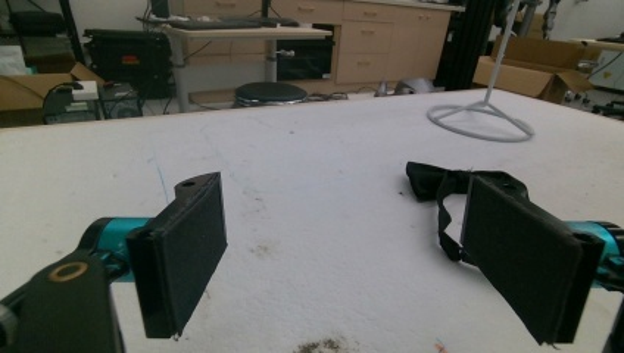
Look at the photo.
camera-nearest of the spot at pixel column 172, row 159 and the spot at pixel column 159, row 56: spot at pixel column 172, row 159
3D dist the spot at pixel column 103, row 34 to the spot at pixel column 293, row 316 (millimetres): 2630
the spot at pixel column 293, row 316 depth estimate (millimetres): 154
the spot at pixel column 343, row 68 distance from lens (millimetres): 2902
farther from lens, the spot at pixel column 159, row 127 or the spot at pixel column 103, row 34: spot at pixel column 103, row 34
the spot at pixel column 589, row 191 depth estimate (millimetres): 288
